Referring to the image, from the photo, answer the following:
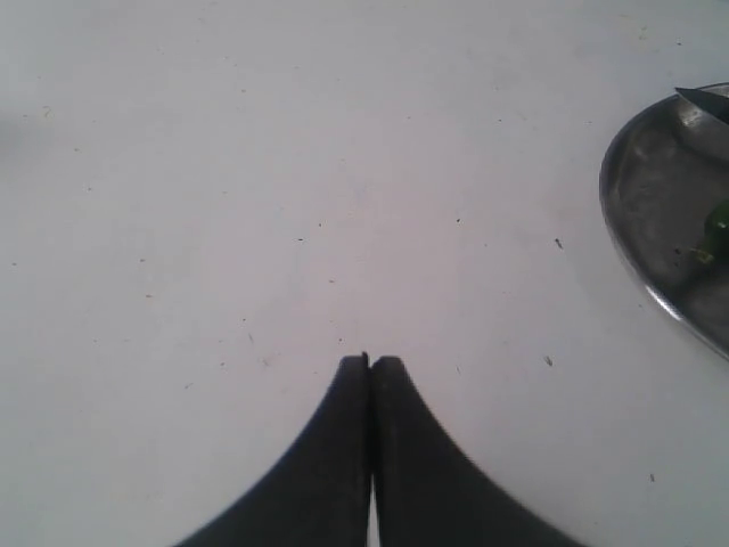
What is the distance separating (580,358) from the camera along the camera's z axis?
9.50 inches

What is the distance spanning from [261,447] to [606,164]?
0.242m

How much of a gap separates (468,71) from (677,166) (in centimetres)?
16.8

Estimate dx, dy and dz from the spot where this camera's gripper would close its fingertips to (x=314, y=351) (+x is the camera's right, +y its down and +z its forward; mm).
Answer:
(-23, 15, 133)

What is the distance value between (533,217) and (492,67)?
0.170m

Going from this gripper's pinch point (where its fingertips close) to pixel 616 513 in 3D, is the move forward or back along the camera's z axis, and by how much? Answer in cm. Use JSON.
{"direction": "forward", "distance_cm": 7.7}

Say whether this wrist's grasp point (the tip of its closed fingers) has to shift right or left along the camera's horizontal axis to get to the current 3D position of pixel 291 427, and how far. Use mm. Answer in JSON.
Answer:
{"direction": "left", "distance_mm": 30}

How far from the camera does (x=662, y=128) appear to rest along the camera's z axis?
0.347 meters

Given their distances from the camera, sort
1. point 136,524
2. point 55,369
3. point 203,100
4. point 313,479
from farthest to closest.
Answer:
point 203,100 → point 55,369 → point 136,524 → point 313,479

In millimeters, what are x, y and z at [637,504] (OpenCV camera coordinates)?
(96, 90, 198)

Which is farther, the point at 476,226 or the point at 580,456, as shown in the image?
the point at 476,226

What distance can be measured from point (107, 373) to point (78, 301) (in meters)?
0.053

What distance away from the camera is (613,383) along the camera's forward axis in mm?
232

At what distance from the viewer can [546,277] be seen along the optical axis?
27.5 centimetres

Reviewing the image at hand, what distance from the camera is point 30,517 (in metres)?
0.211

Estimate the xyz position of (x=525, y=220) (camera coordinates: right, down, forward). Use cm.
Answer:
(8.8, -1.5, 30.4)

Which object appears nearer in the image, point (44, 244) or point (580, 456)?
point (580, 456)

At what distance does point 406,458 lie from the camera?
7.8 cm

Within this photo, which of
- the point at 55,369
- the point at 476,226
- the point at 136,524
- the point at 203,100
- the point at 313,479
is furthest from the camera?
the point at 203,100

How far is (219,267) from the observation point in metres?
0.295

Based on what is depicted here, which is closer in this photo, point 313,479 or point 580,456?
point 313,479

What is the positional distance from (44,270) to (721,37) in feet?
1.630

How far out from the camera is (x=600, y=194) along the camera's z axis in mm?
308

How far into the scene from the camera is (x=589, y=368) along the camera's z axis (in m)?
0.237

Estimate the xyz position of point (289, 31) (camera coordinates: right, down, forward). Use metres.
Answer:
(-0.065, -0.194, 0.504)

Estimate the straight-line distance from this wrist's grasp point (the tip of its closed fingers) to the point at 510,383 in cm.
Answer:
13.2

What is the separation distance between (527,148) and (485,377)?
0.169m
